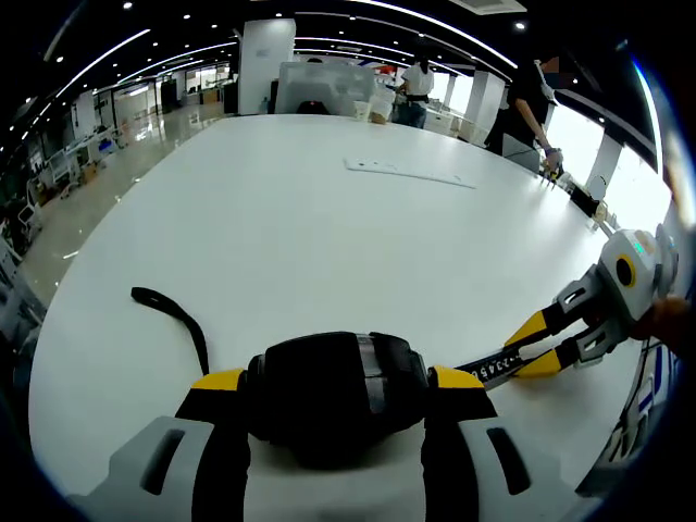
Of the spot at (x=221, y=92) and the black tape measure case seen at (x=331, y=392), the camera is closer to the black tape measure case seen at (x=331, y=392).
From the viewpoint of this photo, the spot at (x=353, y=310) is 0.19 m away.
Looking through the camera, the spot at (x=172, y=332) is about 0.15 m away.
